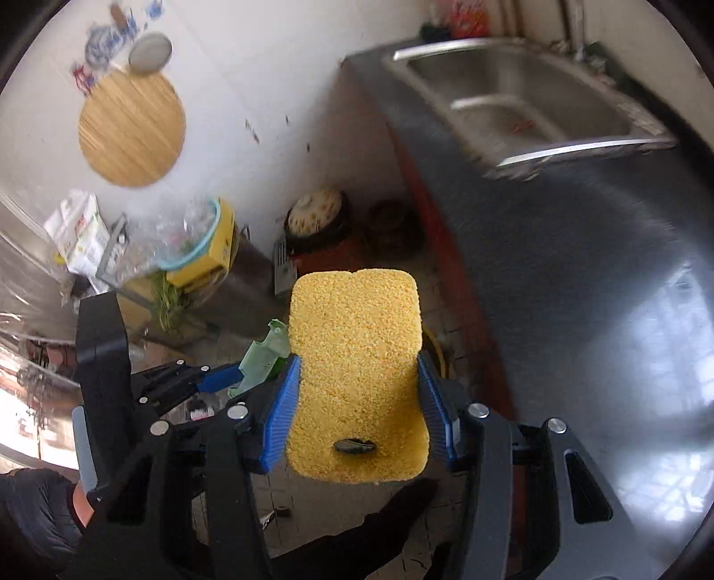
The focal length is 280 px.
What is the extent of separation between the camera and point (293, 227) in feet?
2.944

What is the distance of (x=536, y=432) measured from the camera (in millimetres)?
68

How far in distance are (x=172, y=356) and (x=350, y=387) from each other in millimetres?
1378

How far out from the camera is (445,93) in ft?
1.588

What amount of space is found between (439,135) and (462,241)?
0.492 feet

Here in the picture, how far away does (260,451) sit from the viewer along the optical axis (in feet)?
0.205

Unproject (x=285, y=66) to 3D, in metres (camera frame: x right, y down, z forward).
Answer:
(-0.204, -0.623, 0.544)

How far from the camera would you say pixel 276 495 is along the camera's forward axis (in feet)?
2.514

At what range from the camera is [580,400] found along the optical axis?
0.120m

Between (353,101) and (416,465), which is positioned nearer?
(416,465)

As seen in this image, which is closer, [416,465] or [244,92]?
[416,465]

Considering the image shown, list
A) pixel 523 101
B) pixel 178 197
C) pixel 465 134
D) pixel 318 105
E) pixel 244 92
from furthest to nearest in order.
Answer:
1. pixel 178 197
2. pixel 318 105
3. pixel 244 92
4. pixel 523 101
5. pixel 465 134

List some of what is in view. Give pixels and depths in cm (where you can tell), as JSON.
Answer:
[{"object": "steel sink", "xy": [527, 103], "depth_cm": 42.7}, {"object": "yellow sponge", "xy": [354, 370], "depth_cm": 11.6}, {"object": "green shell", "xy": [263, 352]}]

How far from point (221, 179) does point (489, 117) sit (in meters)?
0.851

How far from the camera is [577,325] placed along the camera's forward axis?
14.0 centimetres

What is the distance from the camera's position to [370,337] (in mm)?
122

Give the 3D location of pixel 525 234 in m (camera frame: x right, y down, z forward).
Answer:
(0.127, -0.045, 0.180)

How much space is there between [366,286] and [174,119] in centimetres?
87.2
